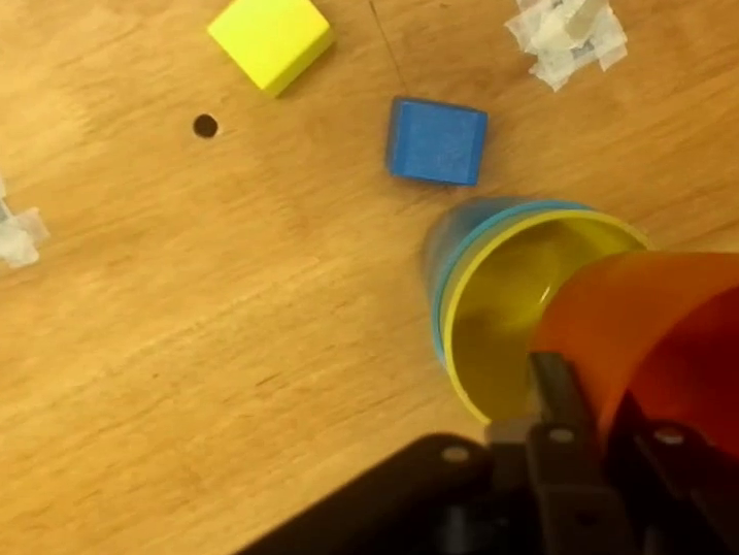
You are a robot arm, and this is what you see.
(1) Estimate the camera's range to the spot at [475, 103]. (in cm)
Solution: about 32.1 cm
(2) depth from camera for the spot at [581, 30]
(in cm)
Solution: about 30.7 cm
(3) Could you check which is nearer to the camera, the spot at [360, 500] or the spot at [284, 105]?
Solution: the spot at [360, 500]
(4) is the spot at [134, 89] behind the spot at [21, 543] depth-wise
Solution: no
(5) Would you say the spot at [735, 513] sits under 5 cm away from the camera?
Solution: no
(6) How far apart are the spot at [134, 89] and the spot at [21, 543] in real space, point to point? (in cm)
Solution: about 21.2 cm
